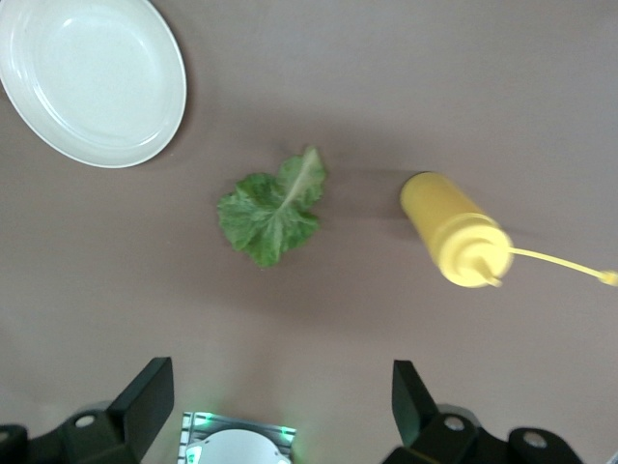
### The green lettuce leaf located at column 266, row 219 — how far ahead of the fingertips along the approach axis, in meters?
About 0.317 meters, forward only.

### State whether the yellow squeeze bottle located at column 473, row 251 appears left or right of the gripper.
Right, no doubt.

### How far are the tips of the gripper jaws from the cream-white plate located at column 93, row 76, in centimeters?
About 41.6 centimeters.

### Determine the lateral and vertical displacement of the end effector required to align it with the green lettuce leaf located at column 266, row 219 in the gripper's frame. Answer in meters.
The gripper should go 0.042 meters left and 0.041 meters up.

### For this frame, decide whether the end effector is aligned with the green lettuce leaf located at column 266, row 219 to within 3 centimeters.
nope

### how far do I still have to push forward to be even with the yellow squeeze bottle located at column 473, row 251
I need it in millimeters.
About 150 millimeters along the axis.

